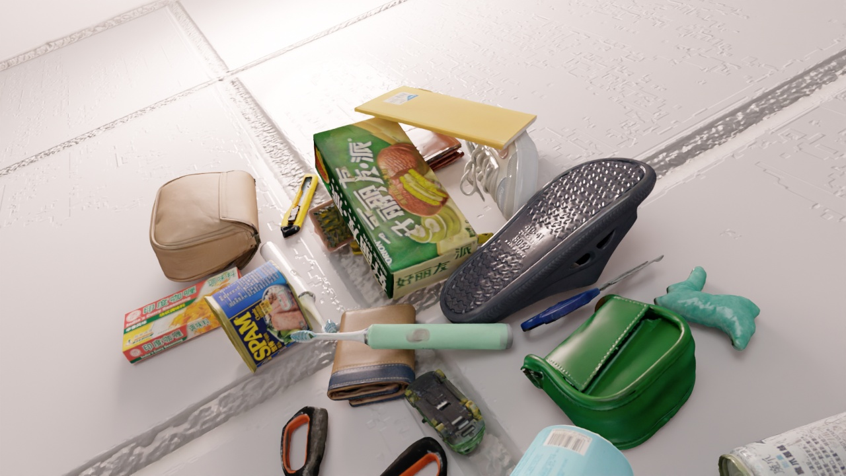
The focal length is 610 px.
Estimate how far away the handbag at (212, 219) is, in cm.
87.0
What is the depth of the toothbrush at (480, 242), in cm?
77.6
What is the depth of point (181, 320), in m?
0.764
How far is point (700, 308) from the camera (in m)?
0.570
